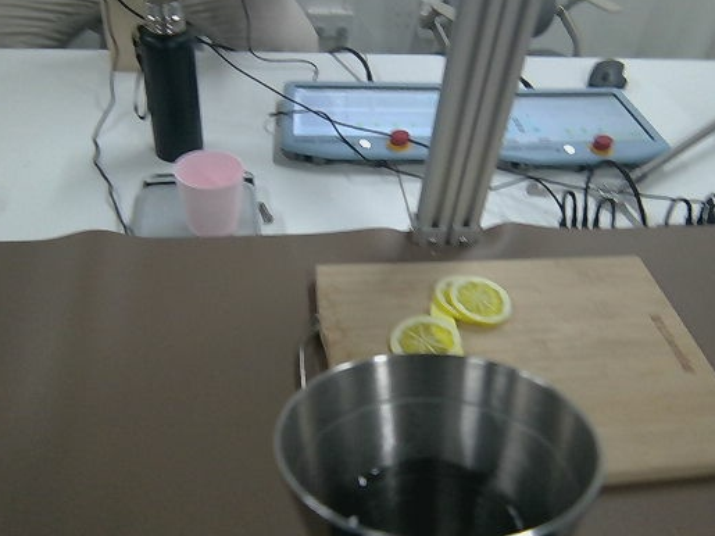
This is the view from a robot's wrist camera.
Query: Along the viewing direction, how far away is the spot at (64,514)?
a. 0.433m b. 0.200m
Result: a
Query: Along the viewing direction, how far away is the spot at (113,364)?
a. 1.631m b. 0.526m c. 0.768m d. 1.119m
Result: b
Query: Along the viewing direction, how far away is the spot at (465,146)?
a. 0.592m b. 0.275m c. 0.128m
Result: a
